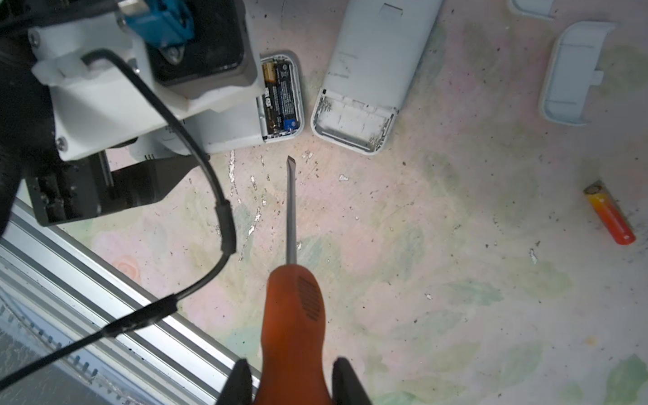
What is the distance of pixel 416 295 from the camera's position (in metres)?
0.26

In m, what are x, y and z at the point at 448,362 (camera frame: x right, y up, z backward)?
(0.102, -0.125, -0.272)

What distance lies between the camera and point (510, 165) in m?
0.23

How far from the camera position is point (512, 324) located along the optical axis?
0.26 m

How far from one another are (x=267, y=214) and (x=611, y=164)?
0.24 meters

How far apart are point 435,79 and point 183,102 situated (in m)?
0.17

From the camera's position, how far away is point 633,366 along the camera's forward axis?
0.881 feet

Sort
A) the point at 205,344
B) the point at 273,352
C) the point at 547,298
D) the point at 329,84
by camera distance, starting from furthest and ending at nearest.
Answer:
the point at 205,344
the point at 547,298
the point at 329,84
the point at 273,352

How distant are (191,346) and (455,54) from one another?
0.31 meters

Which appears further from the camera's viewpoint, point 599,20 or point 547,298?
point 547,298

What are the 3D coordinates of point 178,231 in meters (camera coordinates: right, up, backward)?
(-0.125, -0.024, -0.250)

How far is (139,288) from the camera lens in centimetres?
26.5

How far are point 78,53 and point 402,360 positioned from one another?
11.42 inches

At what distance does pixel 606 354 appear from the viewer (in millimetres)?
267

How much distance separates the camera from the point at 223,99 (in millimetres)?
117

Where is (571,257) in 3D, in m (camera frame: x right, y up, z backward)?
(0.179, -0.037, -0.247)

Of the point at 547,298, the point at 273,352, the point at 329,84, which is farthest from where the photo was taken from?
the point at 547,298

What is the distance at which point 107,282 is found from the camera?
0.27 m

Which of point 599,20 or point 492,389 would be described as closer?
point 599,20

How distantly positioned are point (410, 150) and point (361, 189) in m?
0.04

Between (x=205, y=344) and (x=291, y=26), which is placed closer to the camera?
(x=291, y=26)

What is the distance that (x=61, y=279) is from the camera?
26.6 cm

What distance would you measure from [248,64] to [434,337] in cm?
24.9
